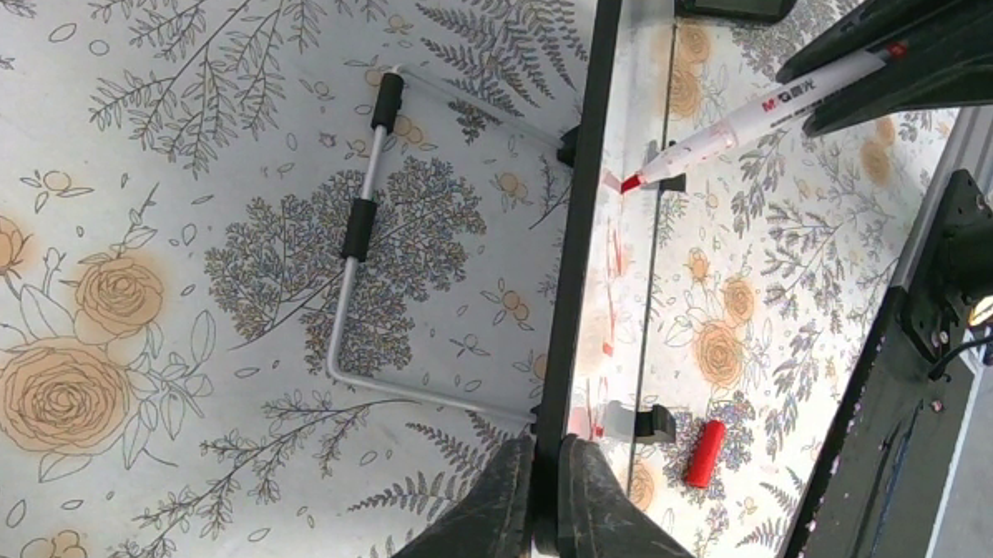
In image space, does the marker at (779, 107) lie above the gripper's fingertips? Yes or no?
yes

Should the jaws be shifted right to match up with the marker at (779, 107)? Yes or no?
yes

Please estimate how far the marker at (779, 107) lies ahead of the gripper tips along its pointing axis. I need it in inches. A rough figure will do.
4 inches

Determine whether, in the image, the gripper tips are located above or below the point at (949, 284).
below

